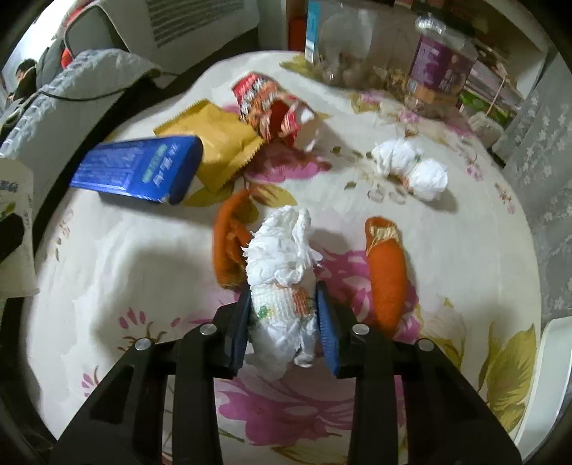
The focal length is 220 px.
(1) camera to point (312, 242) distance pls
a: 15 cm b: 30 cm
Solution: a
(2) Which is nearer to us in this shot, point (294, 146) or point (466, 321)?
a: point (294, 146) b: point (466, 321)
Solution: b
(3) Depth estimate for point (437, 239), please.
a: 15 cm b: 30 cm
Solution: a
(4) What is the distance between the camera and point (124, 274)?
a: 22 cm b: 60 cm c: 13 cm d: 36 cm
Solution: c
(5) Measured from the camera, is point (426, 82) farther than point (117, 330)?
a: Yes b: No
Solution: a
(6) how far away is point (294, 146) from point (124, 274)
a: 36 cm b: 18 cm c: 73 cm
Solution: b
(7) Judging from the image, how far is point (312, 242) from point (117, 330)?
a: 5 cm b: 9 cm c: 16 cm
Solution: c
